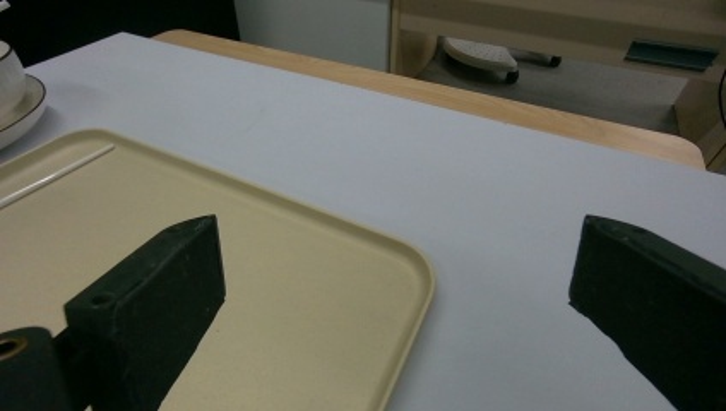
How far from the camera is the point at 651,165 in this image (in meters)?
0.350

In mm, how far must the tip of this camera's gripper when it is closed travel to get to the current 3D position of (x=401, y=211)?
191

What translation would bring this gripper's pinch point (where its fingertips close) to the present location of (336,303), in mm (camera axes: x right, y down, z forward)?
(-25, 57, 126)

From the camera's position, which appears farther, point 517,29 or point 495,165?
point 517,29

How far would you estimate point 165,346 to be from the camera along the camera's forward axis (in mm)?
68

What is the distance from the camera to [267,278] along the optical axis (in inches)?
9.92

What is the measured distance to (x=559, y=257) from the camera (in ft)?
0.881

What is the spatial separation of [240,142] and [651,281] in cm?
35.5

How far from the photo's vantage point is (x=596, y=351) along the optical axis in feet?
0.714

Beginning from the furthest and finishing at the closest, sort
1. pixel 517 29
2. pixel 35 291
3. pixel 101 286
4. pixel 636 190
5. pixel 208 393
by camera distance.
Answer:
pixel 517 29, pixel 636 190, pixel 35 291, pixel 208 393, pixel 101 286

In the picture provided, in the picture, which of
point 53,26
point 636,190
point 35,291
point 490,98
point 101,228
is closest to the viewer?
point 35,291

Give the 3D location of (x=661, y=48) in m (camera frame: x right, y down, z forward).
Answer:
(0.880, -0.460, 1.086)

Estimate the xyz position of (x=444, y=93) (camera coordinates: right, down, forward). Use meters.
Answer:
(0.106, -0.145, 0.482)

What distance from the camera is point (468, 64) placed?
172.4 cm

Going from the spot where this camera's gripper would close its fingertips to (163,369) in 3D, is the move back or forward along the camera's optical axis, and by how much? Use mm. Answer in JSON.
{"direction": "back", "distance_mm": 44}

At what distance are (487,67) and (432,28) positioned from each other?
1.589 feet

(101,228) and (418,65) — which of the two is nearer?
(101,228)

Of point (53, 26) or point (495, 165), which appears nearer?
point (495, 165)

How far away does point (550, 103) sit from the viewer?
156.3 centimetres

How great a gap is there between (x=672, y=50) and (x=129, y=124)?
1.388 m

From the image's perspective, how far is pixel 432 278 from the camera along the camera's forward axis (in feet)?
0.791

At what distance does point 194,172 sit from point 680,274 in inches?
13.15

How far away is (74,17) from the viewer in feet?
3.075

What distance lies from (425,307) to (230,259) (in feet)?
0.457

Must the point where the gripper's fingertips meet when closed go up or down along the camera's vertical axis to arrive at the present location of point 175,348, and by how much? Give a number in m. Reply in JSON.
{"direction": "down", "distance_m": 0.021}

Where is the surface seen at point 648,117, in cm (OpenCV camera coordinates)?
(114.8, -35.3, 148.3)

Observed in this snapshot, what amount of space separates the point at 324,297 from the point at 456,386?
9.4 cm
